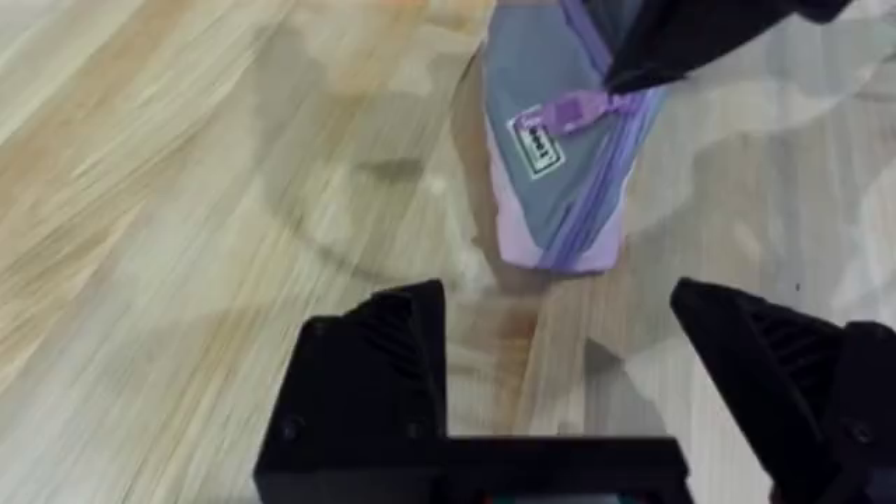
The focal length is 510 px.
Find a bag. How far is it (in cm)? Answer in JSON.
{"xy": [567, 130], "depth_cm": 26.3}
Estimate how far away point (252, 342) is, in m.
0.256
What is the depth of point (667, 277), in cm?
31.0
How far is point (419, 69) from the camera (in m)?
0.363
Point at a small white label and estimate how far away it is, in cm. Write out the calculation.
Position in the image: (539, 149)
Edge pixels: (520, 150), (550, 135)
Size in pixels = sqrt((550 - 520)^2 + (150 - 135)^2) = 34 px
Real size: about 1.8 cm
Distance from the camera = focal length * real size / size in pixels = 510 * 1.8 / 34 = 27.0 cm
